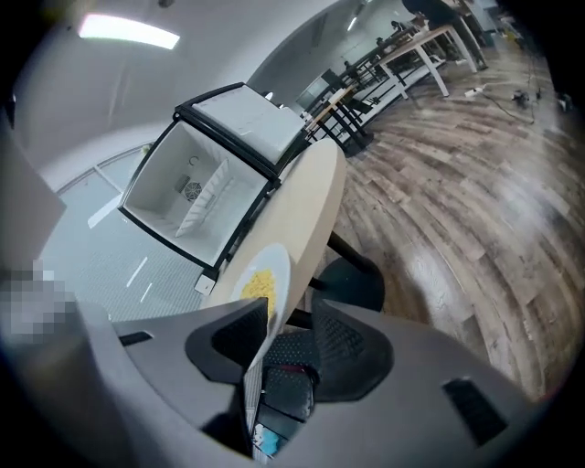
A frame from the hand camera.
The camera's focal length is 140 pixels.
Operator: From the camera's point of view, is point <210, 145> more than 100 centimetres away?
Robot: no
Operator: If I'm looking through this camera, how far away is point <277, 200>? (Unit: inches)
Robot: 16.0 inches
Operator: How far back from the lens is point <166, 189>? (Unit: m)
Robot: 0.515 metres
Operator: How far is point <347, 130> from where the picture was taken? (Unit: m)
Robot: 1.576 metres
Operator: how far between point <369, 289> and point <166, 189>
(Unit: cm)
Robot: 121.0 centimetres
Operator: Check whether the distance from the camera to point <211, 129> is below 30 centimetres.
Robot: no
